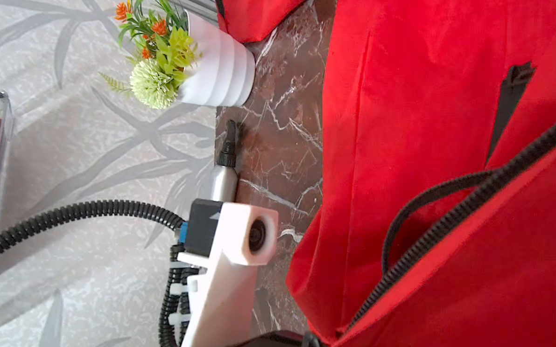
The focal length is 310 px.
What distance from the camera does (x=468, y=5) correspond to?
21.2cm

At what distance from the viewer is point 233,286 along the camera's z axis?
18.1 cm

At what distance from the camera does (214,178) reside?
21.82 inches

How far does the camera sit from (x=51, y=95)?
621mm

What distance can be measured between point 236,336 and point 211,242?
0.058 metres

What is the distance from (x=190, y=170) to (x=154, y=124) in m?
0.114

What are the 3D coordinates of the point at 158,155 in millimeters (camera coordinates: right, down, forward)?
(-246, -32, 694)

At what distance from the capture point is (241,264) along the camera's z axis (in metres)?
0.183

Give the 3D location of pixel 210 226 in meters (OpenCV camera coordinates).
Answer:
(-0.037, 0.029, 0.181)

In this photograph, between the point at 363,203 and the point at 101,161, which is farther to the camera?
the point at 101,161

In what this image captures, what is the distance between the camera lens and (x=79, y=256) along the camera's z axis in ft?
1.957

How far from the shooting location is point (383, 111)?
23.5 cm

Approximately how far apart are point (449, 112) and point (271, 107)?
1.008 ft

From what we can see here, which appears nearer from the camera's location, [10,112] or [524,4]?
[524,4]

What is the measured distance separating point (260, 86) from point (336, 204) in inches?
13.10

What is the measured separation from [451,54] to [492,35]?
2.6cm

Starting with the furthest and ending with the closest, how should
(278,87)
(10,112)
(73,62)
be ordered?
(73,62), (10,112), (278,87)

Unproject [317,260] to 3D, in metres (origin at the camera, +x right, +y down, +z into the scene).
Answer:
(0.031, 0.065, 0.240)

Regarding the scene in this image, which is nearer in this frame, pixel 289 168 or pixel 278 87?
pixel 289 168

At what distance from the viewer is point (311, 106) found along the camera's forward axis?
1.312ft

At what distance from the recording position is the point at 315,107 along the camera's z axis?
392 millimetres

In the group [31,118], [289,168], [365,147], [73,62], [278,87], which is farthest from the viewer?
[73,62]

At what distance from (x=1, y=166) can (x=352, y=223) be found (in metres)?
0.541
